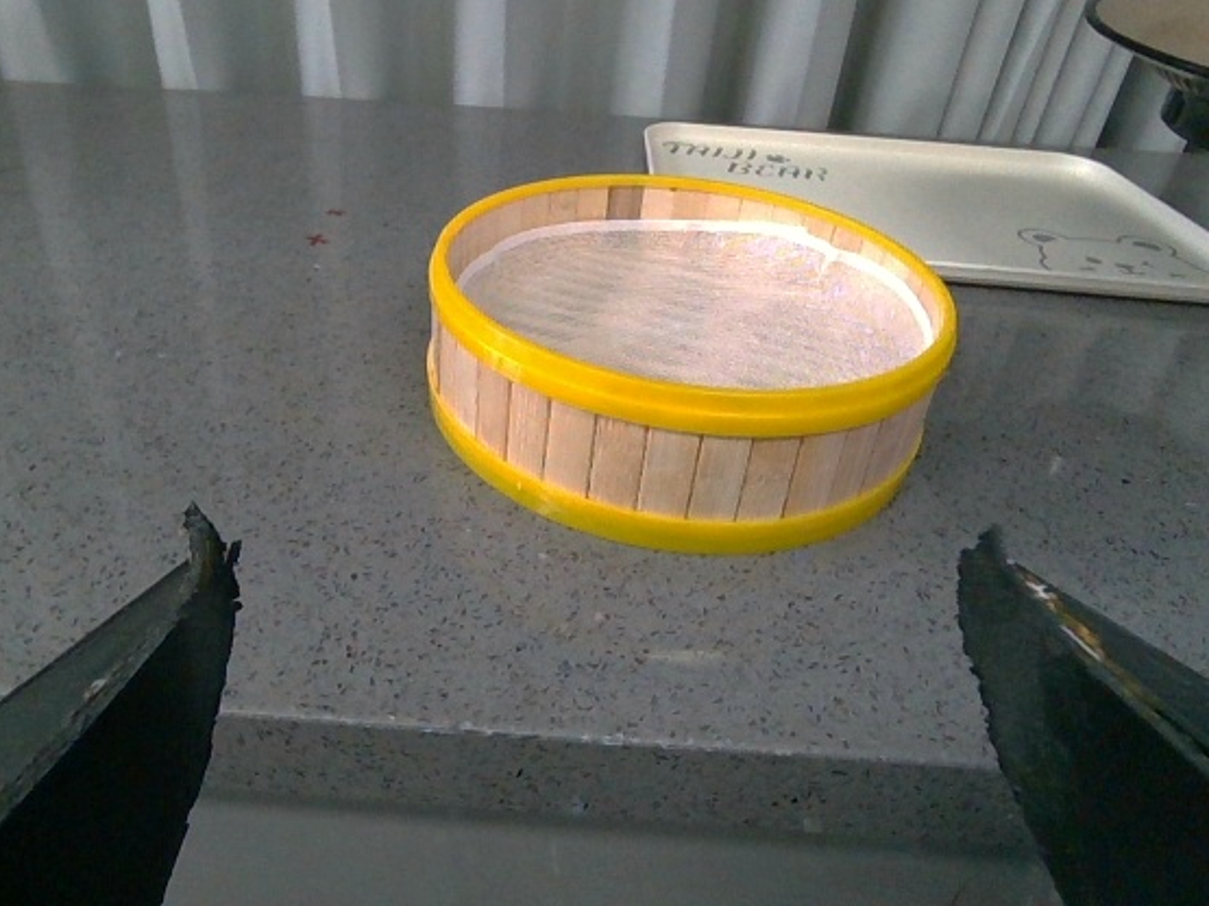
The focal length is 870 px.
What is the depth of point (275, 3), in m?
0.789
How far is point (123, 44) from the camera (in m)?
0.818
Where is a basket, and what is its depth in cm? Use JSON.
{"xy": [678, 454], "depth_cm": 29.0}
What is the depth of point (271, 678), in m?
0.259
